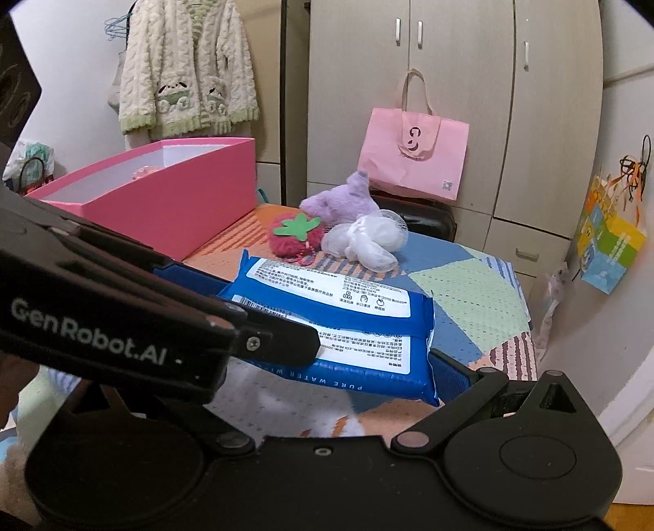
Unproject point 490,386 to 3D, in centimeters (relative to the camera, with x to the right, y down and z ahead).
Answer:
(5.1, 3.1, 7.9)

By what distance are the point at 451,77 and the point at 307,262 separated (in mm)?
869

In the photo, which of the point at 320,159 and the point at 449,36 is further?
the point at 320,159

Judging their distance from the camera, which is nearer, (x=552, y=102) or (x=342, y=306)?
(x=342, y=306)

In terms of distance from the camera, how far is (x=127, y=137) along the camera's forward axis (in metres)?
0.796

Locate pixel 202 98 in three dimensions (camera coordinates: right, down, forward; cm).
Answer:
(-43.7, -67.7, 90.1)

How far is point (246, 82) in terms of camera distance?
3.196 ft

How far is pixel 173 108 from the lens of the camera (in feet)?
2.710

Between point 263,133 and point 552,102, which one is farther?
point 263,133

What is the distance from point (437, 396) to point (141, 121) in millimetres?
1055

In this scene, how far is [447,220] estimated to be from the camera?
0.834 metres

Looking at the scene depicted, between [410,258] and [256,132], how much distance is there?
1152mm

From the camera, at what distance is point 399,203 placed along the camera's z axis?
881mm

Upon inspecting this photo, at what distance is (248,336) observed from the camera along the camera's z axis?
0.093m

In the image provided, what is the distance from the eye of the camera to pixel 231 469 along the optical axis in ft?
0.158

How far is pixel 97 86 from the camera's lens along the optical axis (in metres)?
0.936

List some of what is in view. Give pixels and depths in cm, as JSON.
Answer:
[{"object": "pink box", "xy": [163, 196], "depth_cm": 26.9}]

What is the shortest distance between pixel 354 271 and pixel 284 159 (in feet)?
2.315
